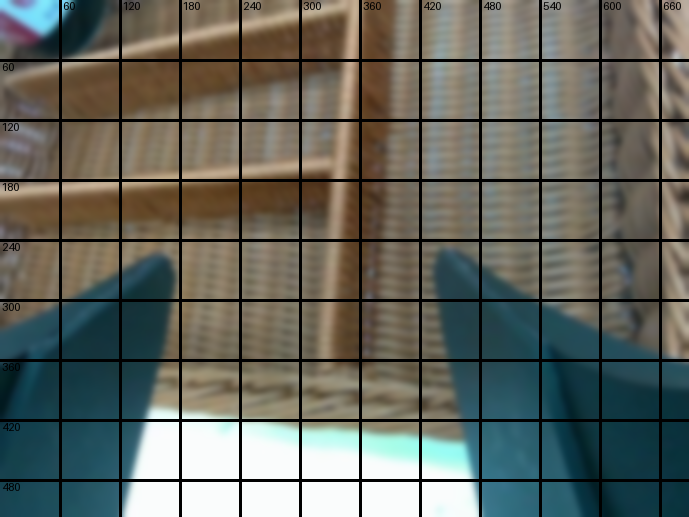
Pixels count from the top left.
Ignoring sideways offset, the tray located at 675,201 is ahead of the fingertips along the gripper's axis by 3 centimetres.
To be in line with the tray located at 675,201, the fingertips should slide 12 centimetres right.
